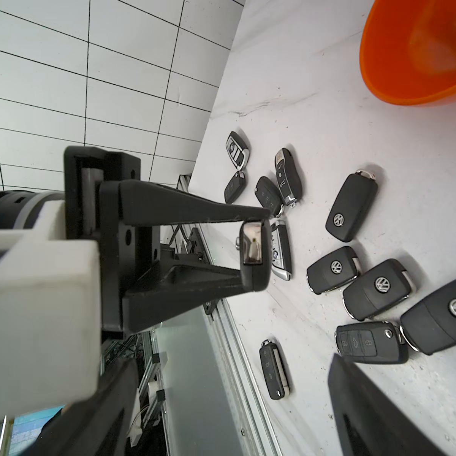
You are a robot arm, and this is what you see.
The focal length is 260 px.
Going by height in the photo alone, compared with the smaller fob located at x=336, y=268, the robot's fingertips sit lower.
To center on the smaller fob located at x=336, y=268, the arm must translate right.
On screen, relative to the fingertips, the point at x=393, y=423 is lower.
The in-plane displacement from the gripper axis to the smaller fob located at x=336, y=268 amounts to 11.1 cm to the right and 6.7 cm down.
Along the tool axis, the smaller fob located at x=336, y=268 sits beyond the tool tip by 16.0 cm.
